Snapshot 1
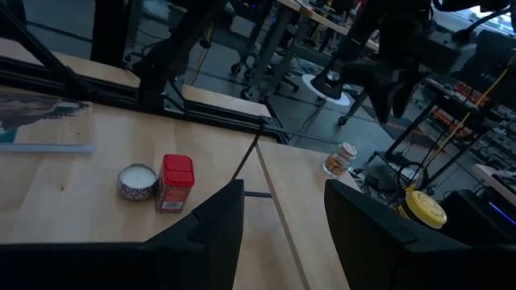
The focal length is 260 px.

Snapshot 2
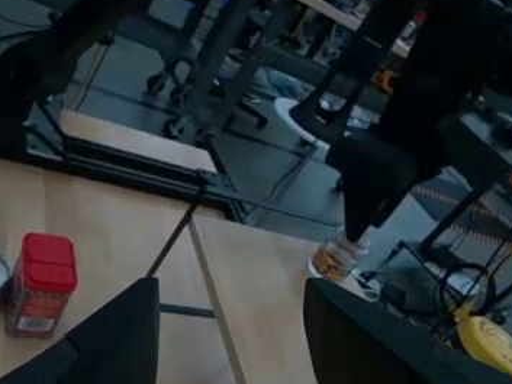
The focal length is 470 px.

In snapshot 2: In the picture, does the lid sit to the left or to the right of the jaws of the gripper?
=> left
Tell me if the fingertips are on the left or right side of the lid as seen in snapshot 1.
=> left
